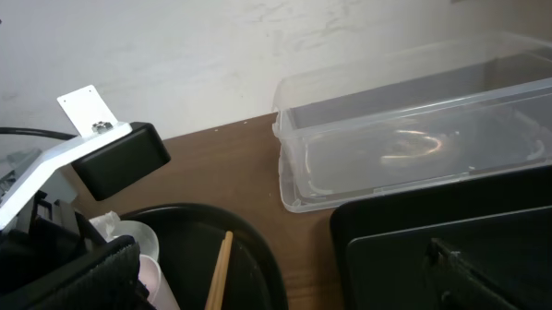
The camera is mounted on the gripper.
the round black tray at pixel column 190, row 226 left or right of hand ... Left.
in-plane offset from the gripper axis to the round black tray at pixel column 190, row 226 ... Left: 11.2 centimetres and down: 17.9 centimetres.
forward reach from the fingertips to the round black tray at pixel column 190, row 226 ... 22.4 centimetres.
